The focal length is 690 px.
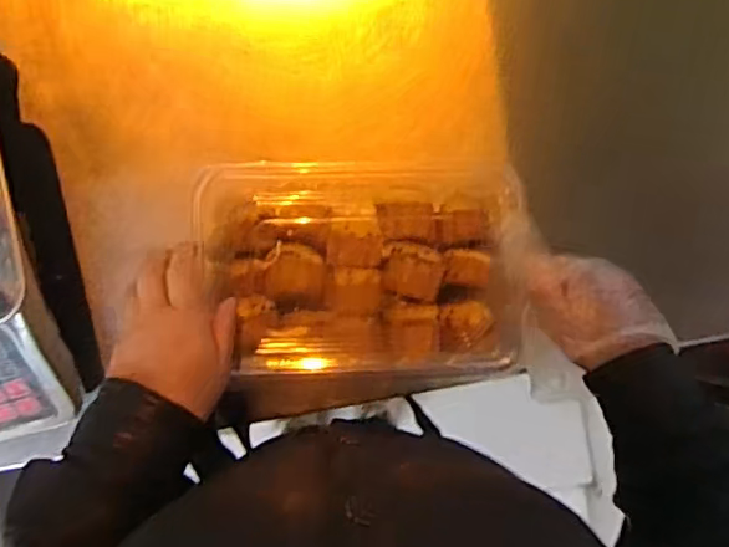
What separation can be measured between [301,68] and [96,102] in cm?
17.4

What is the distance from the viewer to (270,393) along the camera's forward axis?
0.540 meters

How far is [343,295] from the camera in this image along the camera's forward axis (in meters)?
0.502

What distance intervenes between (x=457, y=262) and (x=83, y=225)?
30.4 cm

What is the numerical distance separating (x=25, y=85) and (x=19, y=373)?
242 mm

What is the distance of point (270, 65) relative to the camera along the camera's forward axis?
0.590m

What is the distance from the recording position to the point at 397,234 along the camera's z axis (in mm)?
519

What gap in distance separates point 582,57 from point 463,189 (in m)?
0.201

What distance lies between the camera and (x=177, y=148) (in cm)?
57.9

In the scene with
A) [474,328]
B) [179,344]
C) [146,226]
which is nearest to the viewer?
[179,344]

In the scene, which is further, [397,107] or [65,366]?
[397,107]

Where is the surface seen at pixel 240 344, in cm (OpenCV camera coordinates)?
(-8.8, 5.1, 49.1)

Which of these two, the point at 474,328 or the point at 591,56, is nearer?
the point at 474,328

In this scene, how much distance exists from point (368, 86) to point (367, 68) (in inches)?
0.59

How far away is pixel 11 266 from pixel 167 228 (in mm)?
150

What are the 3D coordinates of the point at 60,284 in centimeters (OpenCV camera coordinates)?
(-24.8, 0.9, 56.6)

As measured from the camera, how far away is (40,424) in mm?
528

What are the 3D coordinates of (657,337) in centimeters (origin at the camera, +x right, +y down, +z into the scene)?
(18.6, 4.1, 44.1)

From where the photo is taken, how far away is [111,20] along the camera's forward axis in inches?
22.84

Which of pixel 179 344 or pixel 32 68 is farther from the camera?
pixel 32 68

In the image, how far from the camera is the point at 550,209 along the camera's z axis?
63.0cm

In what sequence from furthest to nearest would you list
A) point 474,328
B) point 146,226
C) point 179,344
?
point 146,226 → point 474,328 → point 179,344

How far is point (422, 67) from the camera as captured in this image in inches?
23.13
